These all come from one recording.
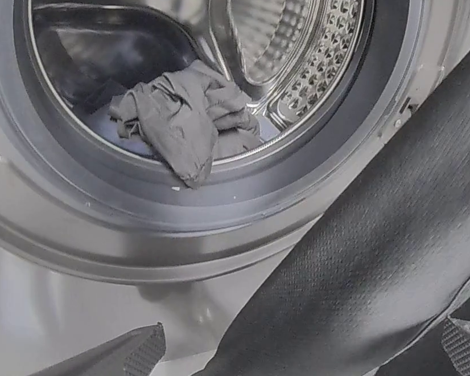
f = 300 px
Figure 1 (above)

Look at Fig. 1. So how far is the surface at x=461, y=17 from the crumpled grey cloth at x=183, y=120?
0.30 m.
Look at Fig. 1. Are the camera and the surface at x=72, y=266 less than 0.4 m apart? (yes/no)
Yes.
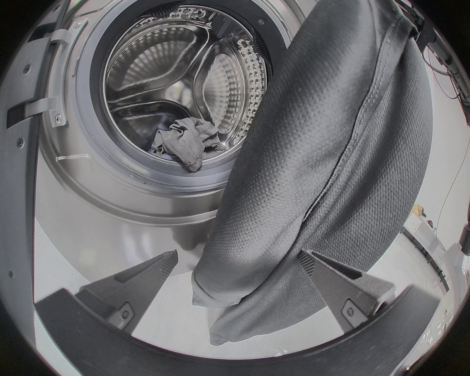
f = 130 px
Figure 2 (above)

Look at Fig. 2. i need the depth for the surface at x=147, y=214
0.17 m.
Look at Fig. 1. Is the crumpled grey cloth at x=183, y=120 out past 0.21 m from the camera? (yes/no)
Yes.
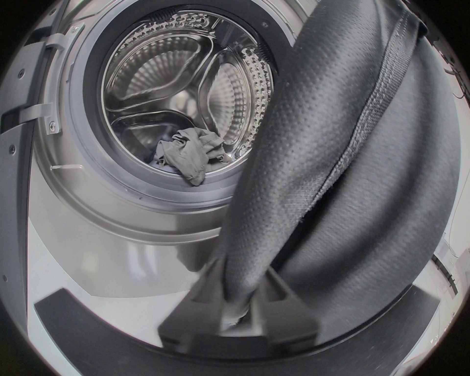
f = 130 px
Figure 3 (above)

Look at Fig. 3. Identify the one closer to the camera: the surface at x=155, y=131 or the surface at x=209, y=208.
The surface at x=209, y=208.
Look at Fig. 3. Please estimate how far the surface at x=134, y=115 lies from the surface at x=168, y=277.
0.44 m.
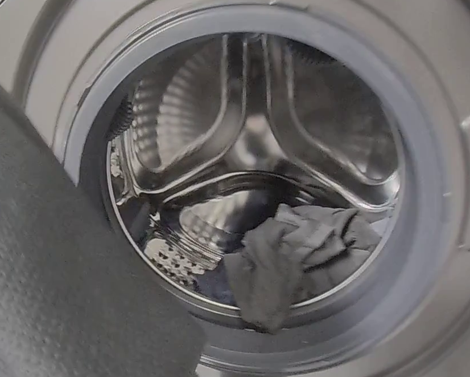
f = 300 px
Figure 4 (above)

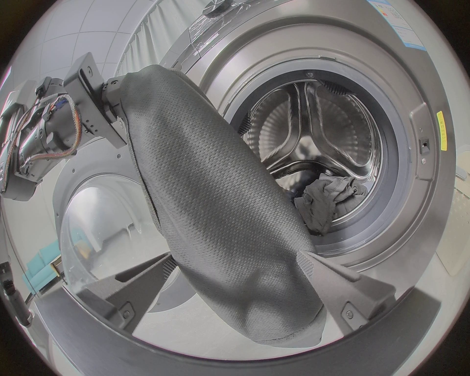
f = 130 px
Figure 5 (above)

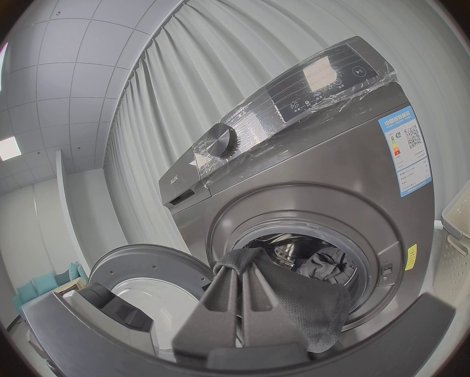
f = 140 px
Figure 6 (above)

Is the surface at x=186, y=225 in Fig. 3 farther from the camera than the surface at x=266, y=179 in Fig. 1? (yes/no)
No.
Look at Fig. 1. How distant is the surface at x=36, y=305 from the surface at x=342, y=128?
0.35 m.
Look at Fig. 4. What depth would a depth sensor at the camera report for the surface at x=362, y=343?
0.25 m.
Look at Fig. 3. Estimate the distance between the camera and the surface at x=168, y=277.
0.22 m.
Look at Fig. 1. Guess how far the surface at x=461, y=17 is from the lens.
0.21 m.
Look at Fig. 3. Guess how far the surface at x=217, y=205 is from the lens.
0.20 m.
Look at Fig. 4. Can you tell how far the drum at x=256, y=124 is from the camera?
0.49 m.
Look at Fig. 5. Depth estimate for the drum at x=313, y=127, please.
0.35 m.
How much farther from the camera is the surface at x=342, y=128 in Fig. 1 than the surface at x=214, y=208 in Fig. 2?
0.05 m.
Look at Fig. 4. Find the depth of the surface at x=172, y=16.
0.19 m.
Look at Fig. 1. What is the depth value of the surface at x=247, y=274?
0.35 m.
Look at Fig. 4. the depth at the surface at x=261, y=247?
0.35 m.
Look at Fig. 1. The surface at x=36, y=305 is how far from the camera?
0.25 m.
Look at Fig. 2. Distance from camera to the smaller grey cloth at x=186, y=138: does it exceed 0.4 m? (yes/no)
No.
